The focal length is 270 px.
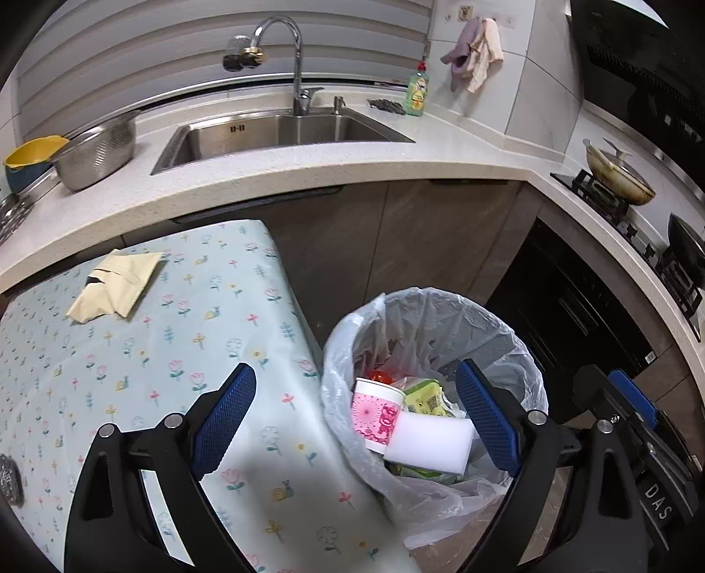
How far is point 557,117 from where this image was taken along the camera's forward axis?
70.2 centimetres

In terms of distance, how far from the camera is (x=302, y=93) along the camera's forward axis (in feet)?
2.200

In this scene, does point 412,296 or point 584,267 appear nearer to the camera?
point 412,296

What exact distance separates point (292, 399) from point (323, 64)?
1.040 meters

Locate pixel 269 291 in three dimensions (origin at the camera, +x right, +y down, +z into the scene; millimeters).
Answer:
(-96, 6, 300)

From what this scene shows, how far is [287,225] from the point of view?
475 mm

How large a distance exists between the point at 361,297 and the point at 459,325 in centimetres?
43.0

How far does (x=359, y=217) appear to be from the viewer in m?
0.536

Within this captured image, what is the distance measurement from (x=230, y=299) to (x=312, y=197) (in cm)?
24.9

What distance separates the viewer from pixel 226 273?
0.313 m

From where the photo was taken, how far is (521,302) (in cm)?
83.3

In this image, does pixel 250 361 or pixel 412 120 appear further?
pixel 412 120

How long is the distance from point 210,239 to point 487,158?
675 millimetres

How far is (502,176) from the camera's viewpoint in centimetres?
60.7

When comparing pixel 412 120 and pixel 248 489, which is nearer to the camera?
pixel 248 489

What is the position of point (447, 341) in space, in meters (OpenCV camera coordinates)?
(0.135, 0.079, 0.368)

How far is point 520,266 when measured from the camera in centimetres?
80.7
